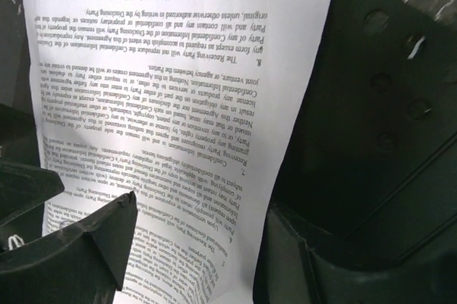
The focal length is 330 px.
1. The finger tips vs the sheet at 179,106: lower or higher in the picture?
Lower.
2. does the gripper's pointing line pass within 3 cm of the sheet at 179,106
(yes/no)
Yes.
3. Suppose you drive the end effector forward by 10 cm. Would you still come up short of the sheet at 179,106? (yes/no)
No.
